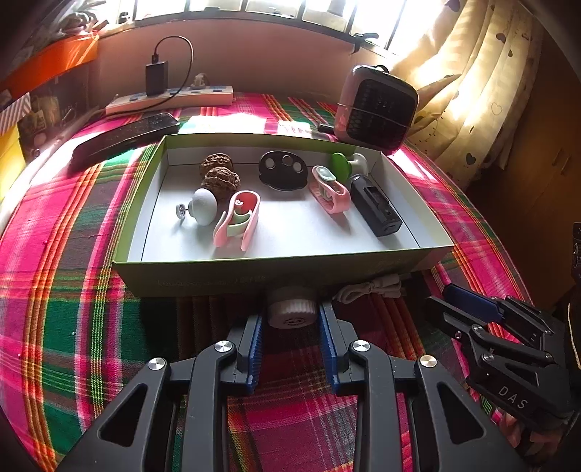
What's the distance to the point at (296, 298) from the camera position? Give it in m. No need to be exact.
0.11

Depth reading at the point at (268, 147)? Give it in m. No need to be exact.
0.20

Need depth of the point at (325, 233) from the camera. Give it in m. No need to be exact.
0.18

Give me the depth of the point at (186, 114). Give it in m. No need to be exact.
0.28

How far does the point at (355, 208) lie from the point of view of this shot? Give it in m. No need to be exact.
0.21

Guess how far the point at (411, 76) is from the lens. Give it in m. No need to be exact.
0.41

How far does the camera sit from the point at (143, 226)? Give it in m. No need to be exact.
0.13

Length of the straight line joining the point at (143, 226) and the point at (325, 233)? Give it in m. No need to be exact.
0.14

